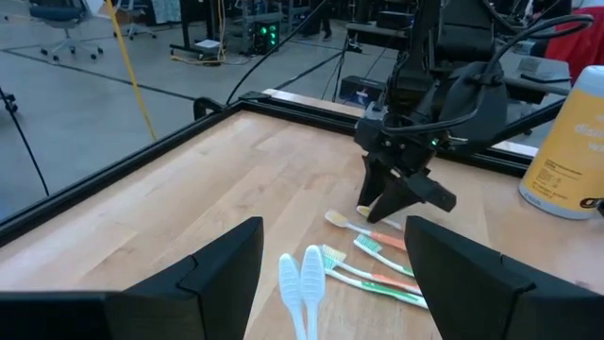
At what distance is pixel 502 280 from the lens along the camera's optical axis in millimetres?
62

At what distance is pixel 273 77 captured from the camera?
378.0cm

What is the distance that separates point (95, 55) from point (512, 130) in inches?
196.20

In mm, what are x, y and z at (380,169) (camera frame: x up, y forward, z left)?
(5, 410, -102)

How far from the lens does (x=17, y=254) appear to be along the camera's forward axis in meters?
0.340

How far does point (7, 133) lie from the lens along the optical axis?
2.220m

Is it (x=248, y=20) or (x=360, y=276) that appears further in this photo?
(x=248, y=20)

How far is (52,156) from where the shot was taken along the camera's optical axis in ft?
6.646

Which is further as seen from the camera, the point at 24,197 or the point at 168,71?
the point at 168,71

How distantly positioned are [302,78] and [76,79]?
8.226 ft

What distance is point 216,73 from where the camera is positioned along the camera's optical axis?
3.833 metres

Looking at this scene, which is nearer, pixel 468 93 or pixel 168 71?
pixel 468 93

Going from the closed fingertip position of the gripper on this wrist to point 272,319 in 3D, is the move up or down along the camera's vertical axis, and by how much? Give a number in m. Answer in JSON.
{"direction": "down", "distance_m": 0.126}

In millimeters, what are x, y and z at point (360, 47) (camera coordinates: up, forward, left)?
(526, 1279, -233)

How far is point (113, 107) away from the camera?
2.764m

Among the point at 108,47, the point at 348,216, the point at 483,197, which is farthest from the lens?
the point at 108,47

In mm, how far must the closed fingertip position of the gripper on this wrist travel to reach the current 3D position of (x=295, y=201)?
353

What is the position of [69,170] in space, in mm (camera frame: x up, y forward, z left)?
(16, 1907, 1483)

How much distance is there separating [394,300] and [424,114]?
211mm

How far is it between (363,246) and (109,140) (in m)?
2.458

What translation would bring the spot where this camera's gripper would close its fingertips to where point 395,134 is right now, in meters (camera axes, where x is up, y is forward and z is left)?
(0.062, 0.231, -0.092)

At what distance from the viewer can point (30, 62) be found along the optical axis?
3.596m

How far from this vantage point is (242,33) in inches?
180.73

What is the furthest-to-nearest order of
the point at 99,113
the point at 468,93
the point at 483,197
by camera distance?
the point at 99,113
the point at 483,197
the point at 468,93

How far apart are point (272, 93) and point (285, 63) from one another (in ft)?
12.701

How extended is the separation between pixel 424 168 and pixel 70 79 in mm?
4044

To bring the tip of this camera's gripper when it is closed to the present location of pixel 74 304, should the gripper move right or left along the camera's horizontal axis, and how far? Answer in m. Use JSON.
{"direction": "left", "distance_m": 0.037}
